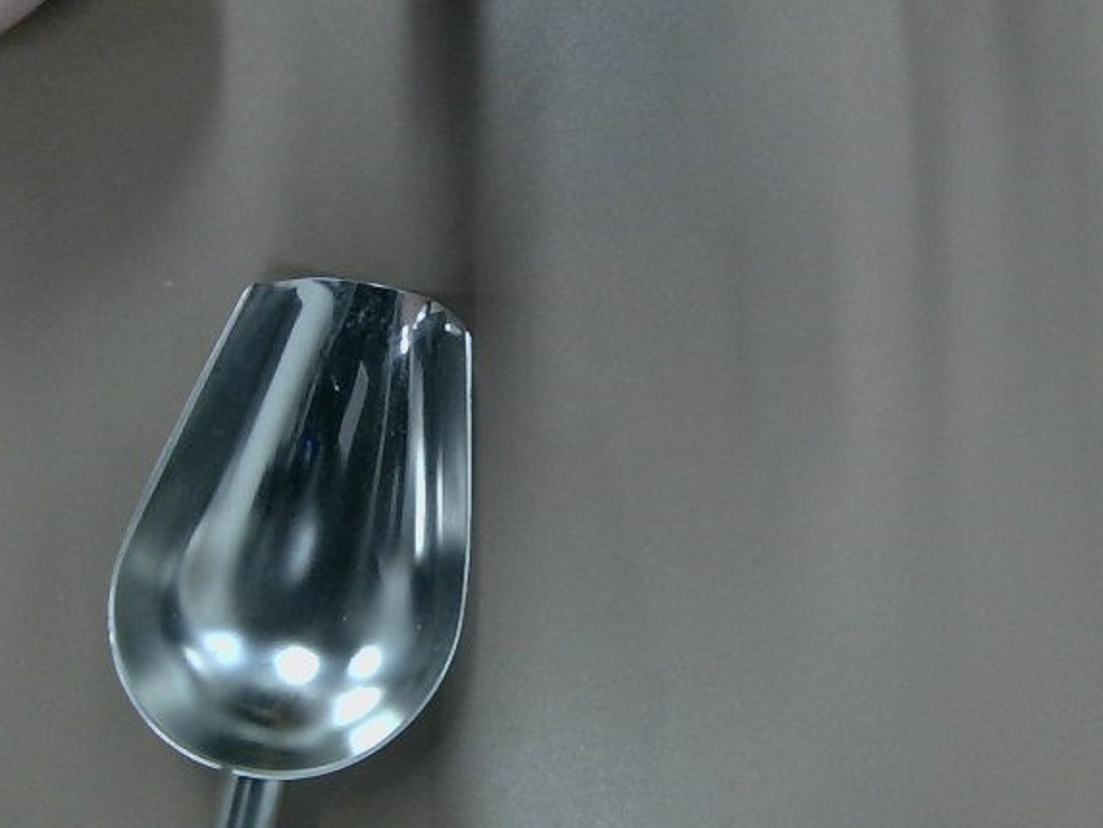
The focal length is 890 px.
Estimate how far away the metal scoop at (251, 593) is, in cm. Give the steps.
Physical size: about 10.0 cm
Opposite edges: (110, 583), (465, 609)
Size in the image = sqrt((465 - 110)^2 + (609 - 583)^2) = 356 px
Depth = focal length * physical size / size in the image = 890 * 10.0 / 356 = 25.0 cm
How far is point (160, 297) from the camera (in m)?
0.287
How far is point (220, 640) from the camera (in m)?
0.251
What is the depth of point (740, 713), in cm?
29.2
